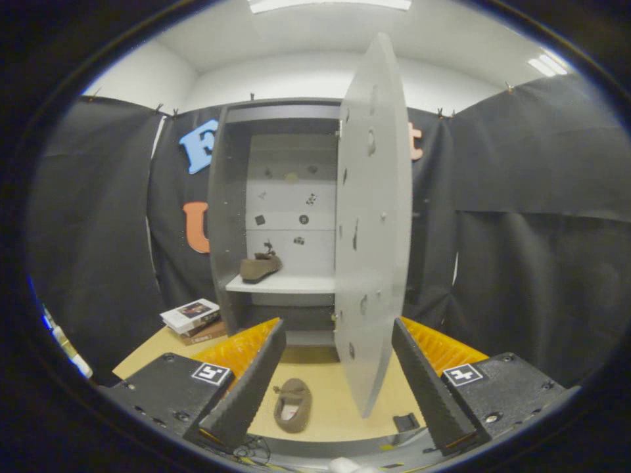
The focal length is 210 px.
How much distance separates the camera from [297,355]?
0.473 meters

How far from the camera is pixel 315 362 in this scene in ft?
1.442

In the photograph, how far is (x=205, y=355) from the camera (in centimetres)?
7.8

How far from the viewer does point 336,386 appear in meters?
0.345
